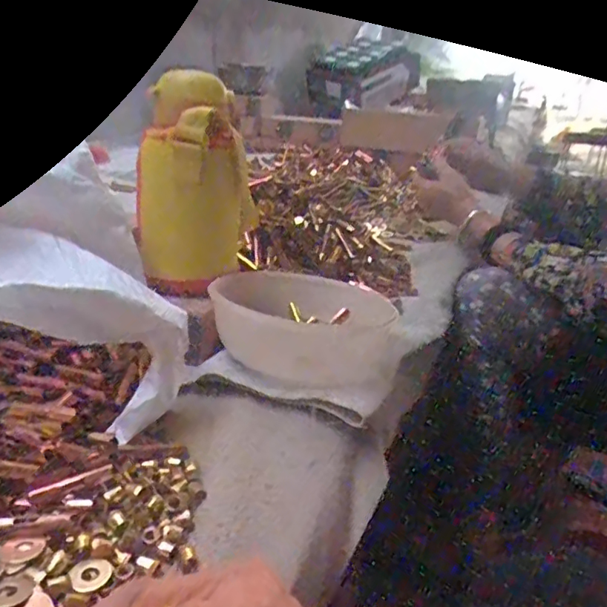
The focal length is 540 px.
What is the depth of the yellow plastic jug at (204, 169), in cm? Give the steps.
Endpoints: (194, 69), (192, 295)
Actual size ≈ 19.9 cm
Size in pixels = √((194 - 192)² + (295 - 69)²) = 226 px
Depth = focal length · actual size / size in pixels = 540 · 19.9 / 226 = 47.5 cm
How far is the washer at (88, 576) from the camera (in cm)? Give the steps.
Endpoints: (68, 572), (112, 572)
Actual size ≈ 2.3 cm
Size in pixels = 112 - 68 = 44 px
Depth = focal length · actual size / size in pixels = 540 · 2.3 / 44 = 28.2 cm
